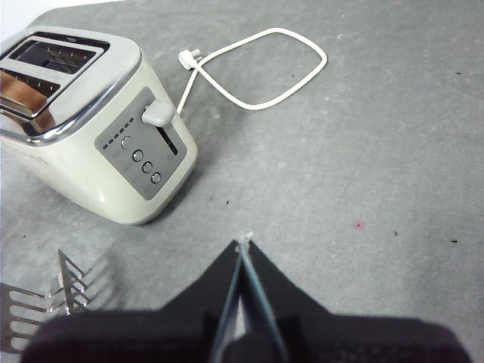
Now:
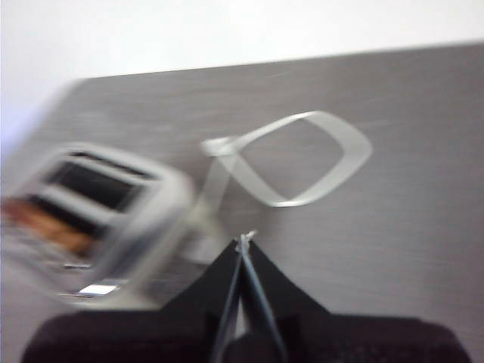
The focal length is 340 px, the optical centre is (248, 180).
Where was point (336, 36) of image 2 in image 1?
out of view
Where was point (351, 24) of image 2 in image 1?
out of view
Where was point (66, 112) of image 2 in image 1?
hidden
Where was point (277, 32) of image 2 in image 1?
out of view
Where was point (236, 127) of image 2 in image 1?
[210, 42]
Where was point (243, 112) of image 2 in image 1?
[219, 29]
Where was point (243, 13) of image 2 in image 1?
out of view
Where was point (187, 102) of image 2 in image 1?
[165, 22]
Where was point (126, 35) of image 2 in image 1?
out of view
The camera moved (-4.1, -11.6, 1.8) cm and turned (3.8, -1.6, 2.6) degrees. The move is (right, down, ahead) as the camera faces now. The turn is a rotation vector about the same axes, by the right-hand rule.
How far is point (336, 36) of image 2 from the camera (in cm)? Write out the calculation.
Match in image 1: out of view, so can't triangulate
Depth by eye ≈ 67.2 cm
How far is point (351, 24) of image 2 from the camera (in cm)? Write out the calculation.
Match in image 1: out of view, so can't triangulate
Depth by eye ≈ 64.3 cm
